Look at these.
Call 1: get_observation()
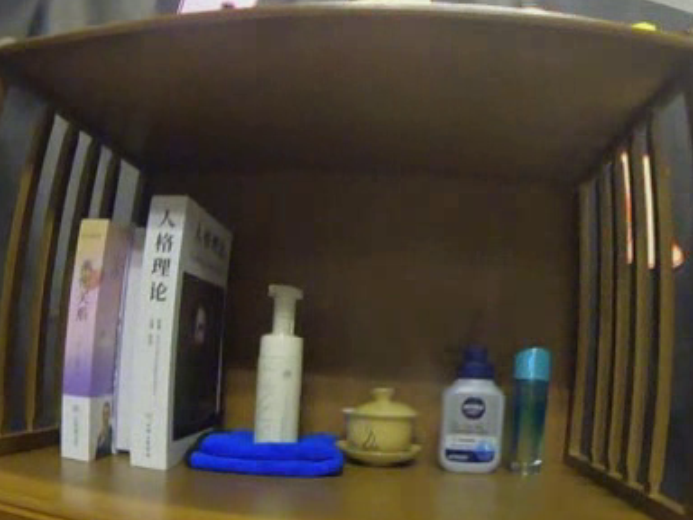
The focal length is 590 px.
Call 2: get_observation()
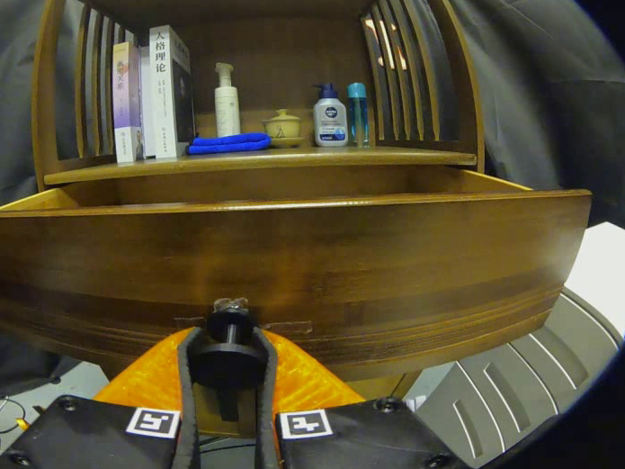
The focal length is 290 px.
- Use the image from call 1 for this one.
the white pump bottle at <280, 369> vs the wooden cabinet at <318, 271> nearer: the white pump bottle
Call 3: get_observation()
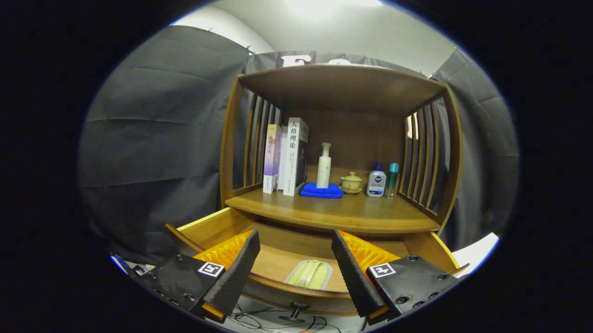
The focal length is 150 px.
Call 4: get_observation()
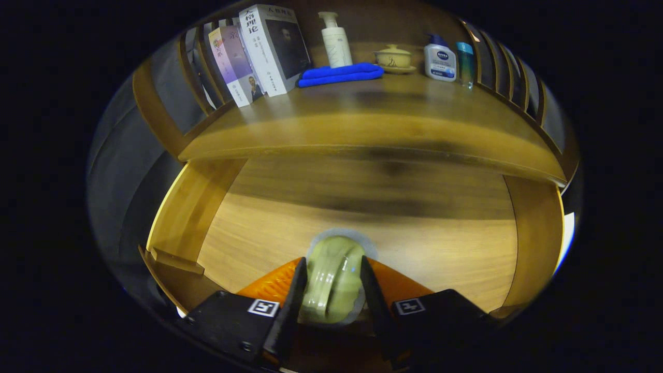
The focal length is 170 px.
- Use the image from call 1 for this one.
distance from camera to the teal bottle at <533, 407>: 534 mm
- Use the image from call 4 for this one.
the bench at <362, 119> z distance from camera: 123 mm
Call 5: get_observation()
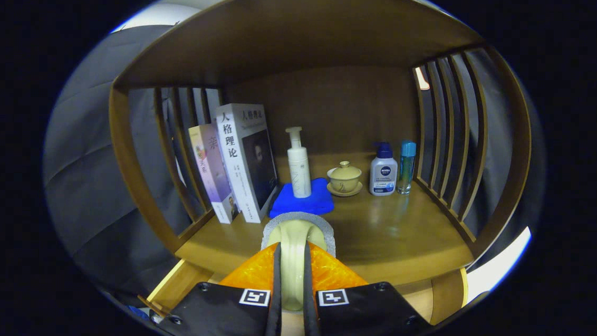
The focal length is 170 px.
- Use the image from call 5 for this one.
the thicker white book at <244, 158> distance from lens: 298 mm
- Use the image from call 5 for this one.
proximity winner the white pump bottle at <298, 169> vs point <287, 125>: the white pump bottle at <298, 169>
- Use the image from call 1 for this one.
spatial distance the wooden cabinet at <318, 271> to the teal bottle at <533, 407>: 297 mm
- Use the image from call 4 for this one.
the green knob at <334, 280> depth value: 116 mm
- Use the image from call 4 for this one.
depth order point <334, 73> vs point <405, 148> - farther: point <334, 73>
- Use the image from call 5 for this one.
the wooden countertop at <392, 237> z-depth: 236 mm
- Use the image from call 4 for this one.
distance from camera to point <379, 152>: 102 mm
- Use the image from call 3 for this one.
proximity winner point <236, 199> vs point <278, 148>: point <236, 199>
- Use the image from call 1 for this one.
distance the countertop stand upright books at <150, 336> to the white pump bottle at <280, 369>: 135 mm
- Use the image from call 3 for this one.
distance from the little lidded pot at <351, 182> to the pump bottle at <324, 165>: 116 mm
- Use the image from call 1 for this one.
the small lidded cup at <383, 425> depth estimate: 543 mm
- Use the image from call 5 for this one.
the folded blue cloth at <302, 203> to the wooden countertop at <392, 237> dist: 194 mm
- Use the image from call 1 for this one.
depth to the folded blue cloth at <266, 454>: 478 mm
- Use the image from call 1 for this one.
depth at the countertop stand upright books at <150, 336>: 484 mm
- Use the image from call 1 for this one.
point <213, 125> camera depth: 576 mm
